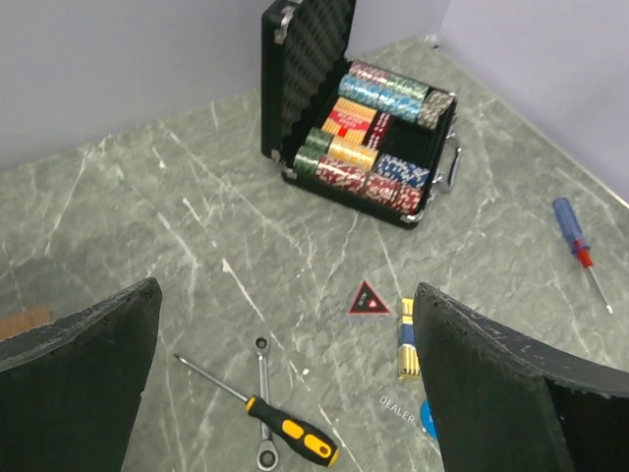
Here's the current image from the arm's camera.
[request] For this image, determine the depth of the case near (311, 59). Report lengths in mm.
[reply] 588 mm
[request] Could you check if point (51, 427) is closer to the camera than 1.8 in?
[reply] nope
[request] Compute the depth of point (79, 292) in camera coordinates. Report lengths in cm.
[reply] 49.1 cm
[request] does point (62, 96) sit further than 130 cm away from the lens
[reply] nope
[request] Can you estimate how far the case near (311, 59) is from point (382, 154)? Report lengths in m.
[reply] 0.168 m
